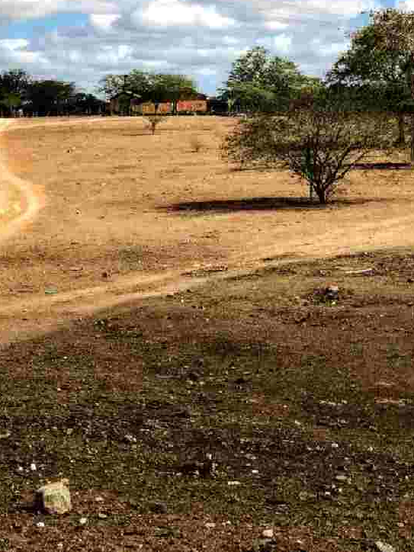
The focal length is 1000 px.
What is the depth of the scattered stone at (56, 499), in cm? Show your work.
Edge pixels: (38, 497), (72, 497)
True size ≈ 26.4 cm
Size in the image = 72 - 38 = 34 px
Depth = focal length · true size / size in the image = 1000 · 26.4 / 34 = 776.5 cm
